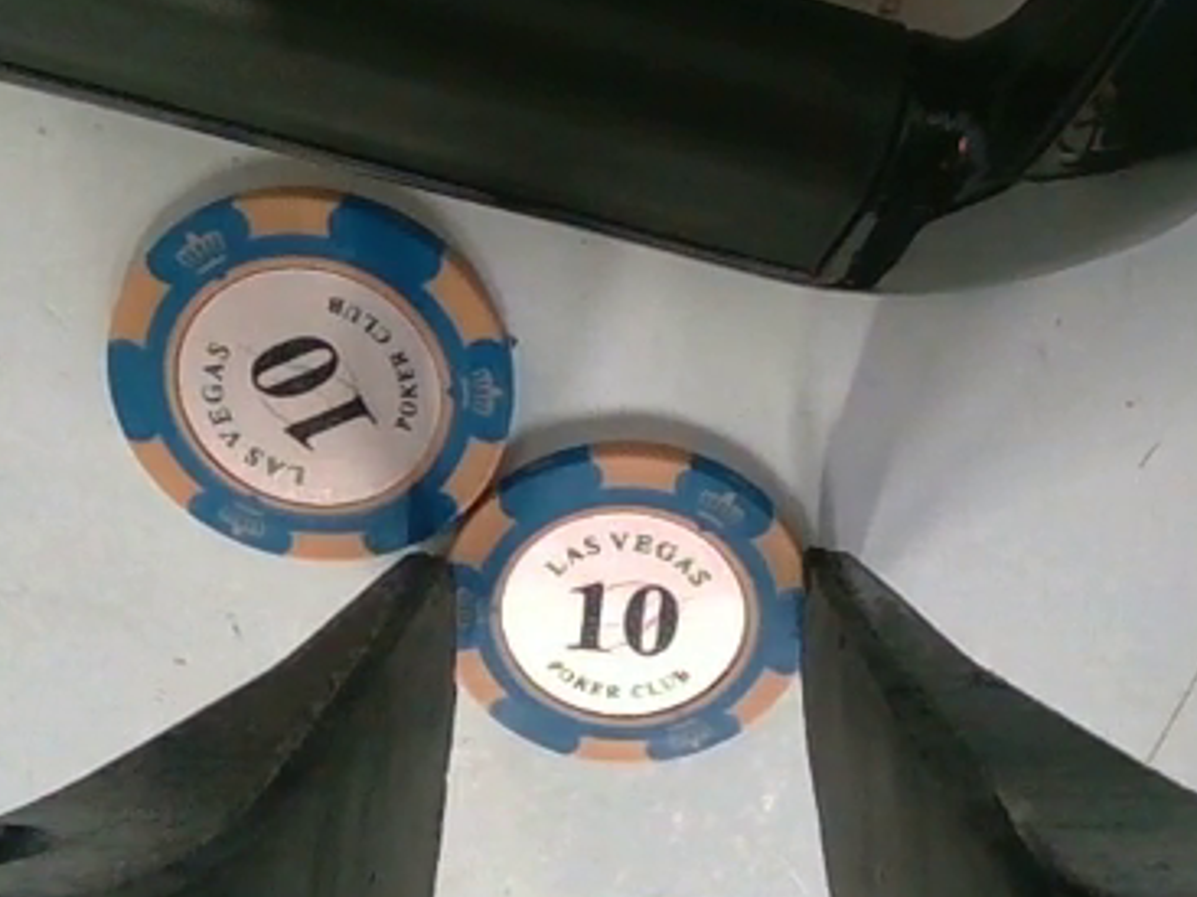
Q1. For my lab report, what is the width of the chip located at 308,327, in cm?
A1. 4.0

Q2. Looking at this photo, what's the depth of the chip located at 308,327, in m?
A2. 0.136

